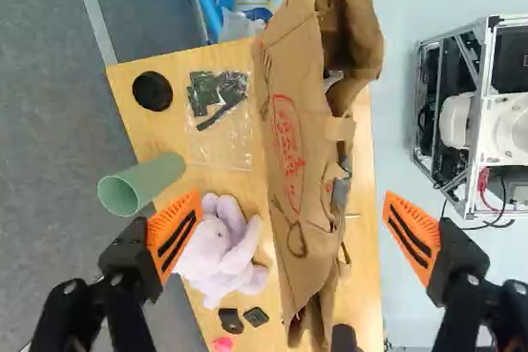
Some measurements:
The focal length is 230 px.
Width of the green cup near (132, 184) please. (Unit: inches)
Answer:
3.1
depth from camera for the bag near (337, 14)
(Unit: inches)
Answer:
8.2
